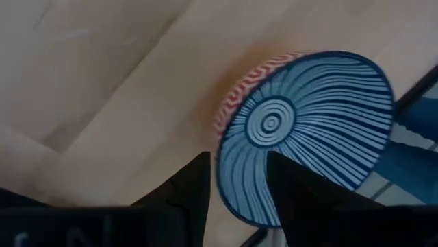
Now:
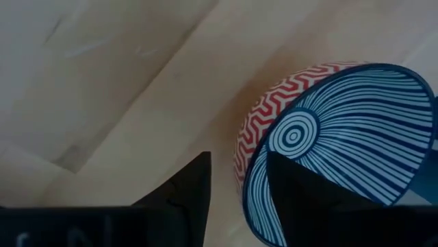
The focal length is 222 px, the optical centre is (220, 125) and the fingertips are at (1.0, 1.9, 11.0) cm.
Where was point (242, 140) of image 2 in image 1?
[220, 127]
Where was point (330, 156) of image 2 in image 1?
[307, 140]
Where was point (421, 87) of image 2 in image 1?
[377, 72]
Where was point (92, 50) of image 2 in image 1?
[78, 37]
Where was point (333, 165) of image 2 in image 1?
[310, 149]
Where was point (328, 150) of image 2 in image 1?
[304, 135]
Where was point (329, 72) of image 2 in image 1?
[288, 60]
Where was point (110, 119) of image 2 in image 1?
[95, 103]
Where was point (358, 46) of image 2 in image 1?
[333, 39]
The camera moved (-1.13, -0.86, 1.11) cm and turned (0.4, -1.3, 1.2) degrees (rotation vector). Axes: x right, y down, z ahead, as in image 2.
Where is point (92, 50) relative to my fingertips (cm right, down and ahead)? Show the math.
Same point in image 1: (78, 37)
Lens distortion: small
Without the rotation = (78, 37) rotated by (-0.4, 1.3, -1.2) degrees = (84, 43)
Disparity in x = 84 − 92 = -8 px, too small to triangulate
Depth ≈ 12.0 cm
Right of the camera = (x − centre x) × depth / focal length = (92 − 220) × 12.0 / 222 = -6.9 cm
Down from the camera = (y − centre y) × depth / focal length = (50 − 125) × 12.0 / 222 = -4.1 cm
Offset = (right, down, depth) − fingertips = (-6.9, -4.1, 12.0) − (1.0, 1.9, 11.0) = (-7.9, -6.0, 1.0) cm
Is that point where the fingertips would close? no
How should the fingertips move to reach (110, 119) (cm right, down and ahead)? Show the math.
Same point in image 1: (95, 103)
Lens distortion: small
Without the rotation = (95, 103) rotated by (-0.4, 1.3, -1.2) degrees = (101, 107)
Disparity in y = 107 − 119 = -12 px
Pixels from centre = 107 − 125 = -18 px
Depth = (focal length × move down − pixels from centre × move ahead) / disparity = (222 × (-0.86) − (-18) × 1.11) / (-12) = (-190.92 − (-19.98)) / (-12) = -170.94 / (-12) = 14.2 cm
Right of the camera = (x − centre x) × depth / focal length = (110 − 220) × 14.2 / 222 = -7.0 cm
Down from the camera = (y − centre y) × depth / focal length = (119 − 125) × 14.2 / 222 = -0.4 cm
Offset = (right, down, depth) − fingertips = (-7.0, -0.4, 14.2) − (1.0, 1.9, 11.0) = (-8.0, -2.3, 3.2) cm
Is that point where the fingertips would close? no
